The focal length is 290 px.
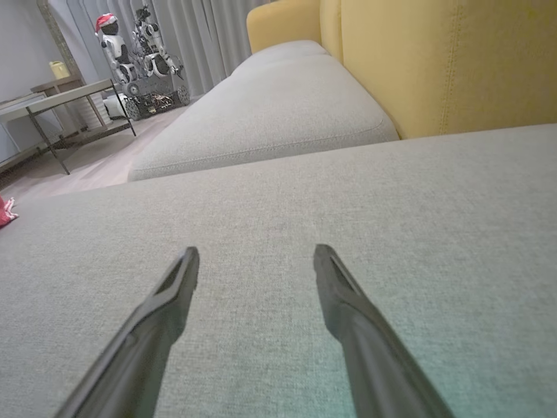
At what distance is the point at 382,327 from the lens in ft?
0.233

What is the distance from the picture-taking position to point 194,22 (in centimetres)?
322.2

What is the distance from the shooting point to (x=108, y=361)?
0.058m

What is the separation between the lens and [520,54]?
14.99 inches

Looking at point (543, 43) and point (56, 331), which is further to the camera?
point (543, 43)

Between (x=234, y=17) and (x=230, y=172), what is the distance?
3.534m

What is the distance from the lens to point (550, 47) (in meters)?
0.372

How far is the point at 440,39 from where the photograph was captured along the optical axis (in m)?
0.414

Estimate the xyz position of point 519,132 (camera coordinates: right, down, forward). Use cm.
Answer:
(24.8, -7.8, 31.7)

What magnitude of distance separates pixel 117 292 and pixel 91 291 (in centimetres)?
2.3

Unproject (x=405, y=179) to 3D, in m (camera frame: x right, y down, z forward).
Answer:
(0.104, -0.024, 0.248)

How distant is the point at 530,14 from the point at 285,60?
1.058 meters

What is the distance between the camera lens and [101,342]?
15.1cm

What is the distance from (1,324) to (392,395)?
0.257m

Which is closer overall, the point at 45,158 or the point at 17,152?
the point at 17,152

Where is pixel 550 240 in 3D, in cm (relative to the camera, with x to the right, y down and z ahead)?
(15.2, 1.7, 16.7)

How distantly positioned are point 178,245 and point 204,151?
14.59 inches

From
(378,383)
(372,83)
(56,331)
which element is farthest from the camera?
(372,83)

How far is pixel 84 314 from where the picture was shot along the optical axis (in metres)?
0.171

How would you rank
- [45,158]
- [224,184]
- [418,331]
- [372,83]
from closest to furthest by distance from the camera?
[418,331] < [224,184] < [372,83] < [45,158]

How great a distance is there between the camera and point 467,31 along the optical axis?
38.7 centimetres

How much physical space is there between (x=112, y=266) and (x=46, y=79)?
3.647m

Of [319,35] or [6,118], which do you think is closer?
[6,118]
